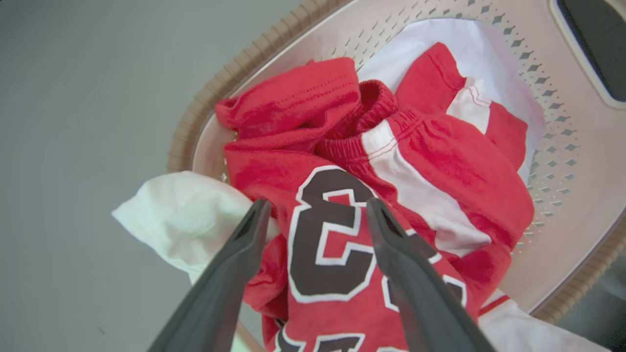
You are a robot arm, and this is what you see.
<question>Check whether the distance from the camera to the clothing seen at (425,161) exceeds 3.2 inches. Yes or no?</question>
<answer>Yes.</answer>
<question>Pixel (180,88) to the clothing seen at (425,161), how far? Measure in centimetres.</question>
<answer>Best guess: 27.0 centimetres.</answer>
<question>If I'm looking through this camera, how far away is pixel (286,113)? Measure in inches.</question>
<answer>The camera is 5.3 inches from pixel (286,113).</answer>
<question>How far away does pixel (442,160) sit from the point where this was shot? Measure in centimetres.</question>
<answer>15.1 centimetres, roughly.</answer>
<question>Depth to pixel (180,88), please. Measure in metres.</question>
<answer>The camera is 0.269 metres from pixel (180,88).</answer>
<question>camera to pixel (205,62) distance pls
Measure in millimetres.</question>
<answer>I'd say 270 millimetres.</answer>
